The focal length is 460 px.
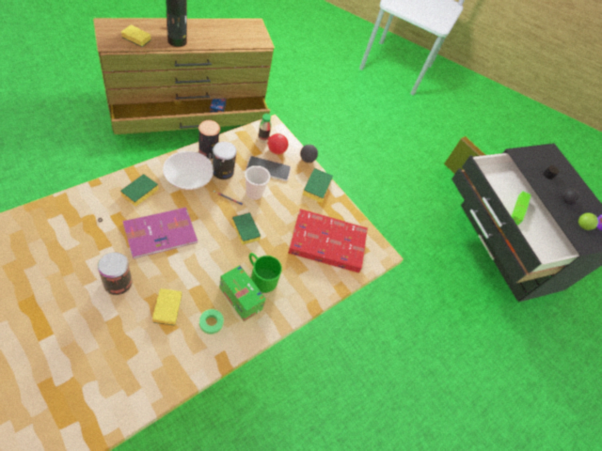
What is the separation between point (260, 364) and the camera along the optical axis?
6.031ft

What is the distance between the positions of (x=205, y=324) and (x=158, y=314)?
124 millimetres

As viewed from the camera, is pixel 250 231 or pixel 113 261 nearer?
pixel 113 261

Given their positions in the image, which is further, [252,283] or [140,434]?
[140,434]

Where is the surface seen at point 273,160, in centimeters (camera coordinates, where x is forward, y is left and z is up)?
(161.7, 9.7, 23.0)

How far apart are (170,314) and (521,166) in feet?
5.67

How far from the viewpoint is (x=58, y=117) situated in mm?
2341

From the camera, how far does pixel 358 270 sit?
4.622 ft

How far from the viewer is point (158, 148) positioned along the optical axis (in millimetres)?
2355

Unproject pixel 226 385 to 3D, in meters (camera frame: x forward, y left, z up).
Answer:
(1.766, 0.287, -0.615)

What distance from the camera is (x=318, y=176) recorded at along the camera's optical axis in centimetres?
157.6

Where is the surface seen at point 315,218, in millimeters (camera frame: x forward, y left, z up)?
(1469, -47, 23)

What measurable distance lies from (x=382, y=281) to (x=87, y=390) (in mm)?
1406

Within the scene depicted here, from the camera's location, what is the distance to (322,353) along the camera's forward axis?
1913 mm

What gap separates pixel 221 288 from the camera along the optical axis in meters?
1.29

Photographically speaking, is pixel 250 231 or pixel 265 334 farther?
pixel 250 231

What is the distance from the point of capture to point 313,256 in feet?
4.58

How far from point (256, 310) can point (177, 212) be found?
400 millimetres

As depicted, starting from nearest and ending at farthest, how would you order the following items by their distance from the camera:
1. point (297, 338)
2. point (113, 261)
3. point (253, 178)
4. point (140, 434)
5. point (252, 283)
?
point (113, 261) → point (252, 283) → point (253, 178) → point (140, 434) → point (297, 338)

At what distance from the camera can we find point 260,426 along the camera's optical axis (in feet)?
5.61

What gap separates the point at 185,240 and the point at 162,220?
0.10 meters

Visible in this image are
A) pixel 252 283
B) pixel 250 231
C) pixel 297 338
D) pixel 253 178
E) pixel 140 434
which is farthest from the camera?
pixel 297 338

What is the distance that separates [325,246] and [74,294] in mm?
712
